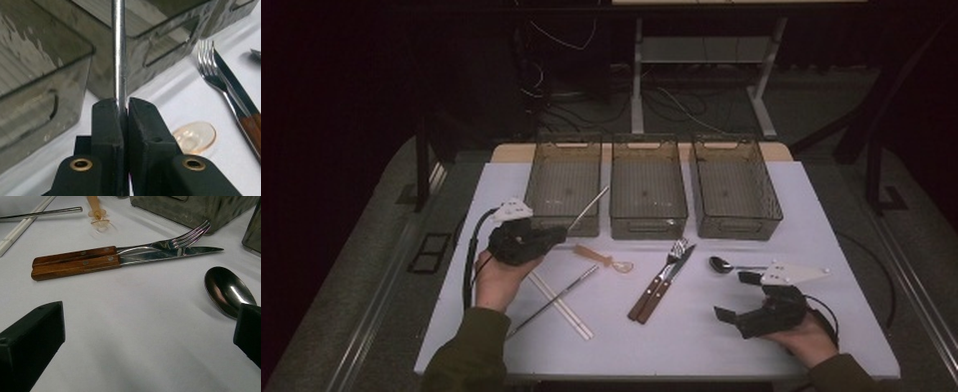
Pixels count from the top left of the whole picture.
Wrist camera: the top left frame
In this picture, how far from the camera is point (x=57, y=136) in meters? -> 0.217 m
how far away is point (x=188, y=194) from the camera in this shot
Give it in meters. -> 0.063 m
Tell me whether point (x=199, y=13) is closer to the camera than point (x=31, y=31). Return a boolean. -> False
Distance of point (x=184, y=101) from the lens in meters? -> 0.285 m
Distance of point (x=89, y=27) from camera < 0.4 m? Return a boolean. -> True
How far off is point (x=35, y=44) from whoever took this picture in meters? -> 0.227 m
